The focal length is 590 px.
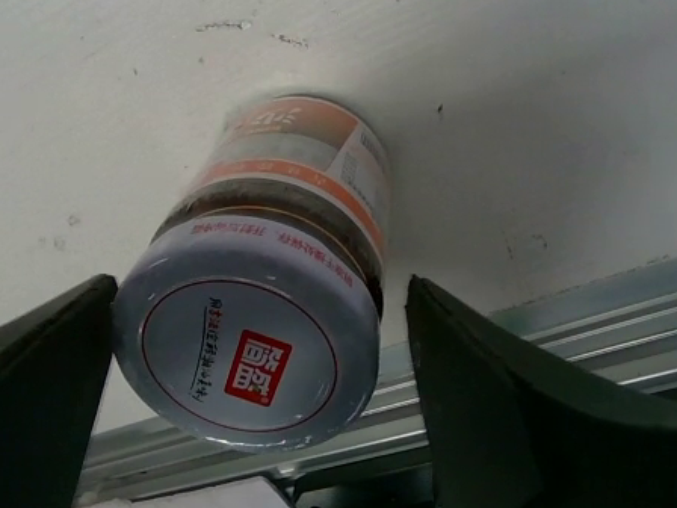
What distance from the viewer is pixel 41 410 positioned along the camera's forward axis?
96mm

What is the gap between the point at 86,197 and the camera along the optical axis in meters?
0.223

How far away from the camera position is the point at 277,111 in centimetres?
18.0

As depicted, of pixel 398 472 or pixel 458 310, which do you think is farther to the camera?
pixel 398 472

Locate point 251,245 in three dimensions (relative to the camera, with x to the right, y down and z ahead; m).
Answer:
(-0.017, -0.002, 0.116)

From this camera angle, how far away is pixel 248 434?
0.471 ft

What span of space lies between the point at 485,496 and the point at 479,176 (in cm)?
12.7

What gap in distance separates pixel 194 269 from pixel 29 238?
15.5cm

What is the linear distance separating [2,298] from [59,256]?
0.143 feet

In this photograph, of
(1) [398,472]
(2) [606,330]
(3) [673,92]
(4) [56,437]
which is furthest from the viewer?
(1) [398,472]

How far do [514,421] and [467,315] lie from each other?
33mm

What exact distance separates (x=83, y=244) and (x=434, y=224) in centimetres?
14.1

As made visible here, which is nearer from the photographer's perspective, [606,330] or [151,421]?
[606,330]

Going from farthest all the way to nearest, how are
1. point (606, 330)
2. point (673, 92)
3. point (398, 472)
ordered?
point (398, 472), point (606, 330), point (673, 92)

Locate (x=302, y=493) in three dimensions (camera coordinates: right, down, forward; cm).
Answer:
(-1.8, 12.0, 30.2)

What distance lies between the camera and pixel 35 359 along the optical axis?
92 mm

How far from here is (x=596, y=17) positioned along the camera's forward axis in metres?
0.173

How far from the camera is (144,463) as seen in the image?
0.309 metres

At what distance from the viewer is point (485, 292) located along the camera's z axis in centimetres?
23.0

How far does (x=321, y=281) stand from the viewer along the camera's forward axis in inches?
4.63

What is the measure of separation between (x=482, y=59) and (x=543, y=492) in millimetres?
139

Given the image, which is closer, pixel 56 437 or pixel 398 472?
pixel 56 437

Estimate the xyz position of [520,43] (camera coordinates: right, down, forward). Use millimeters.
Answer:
(54, -63, 179)
